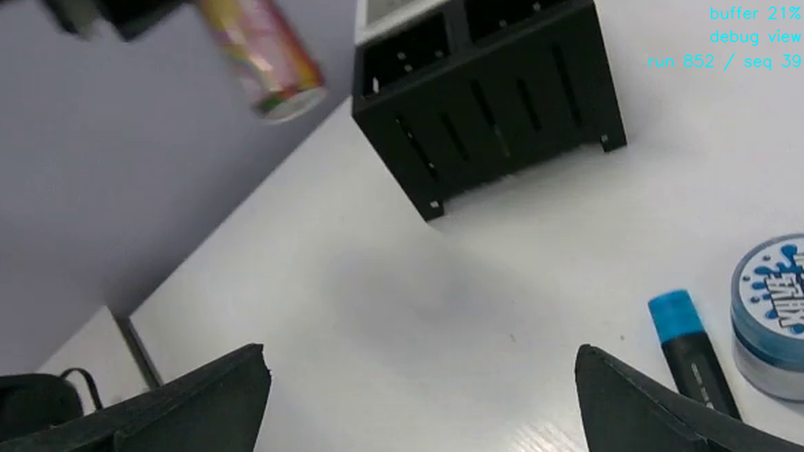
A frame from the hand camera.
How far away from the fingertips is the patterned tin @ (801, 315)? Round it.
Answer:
0.20 m.
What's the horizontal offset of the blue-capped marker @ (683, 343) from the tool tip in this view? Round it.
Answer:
Close to 0.15 m to the right.
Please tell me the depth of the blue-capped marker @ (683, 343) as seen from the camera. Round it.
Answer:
0.32 m or so.
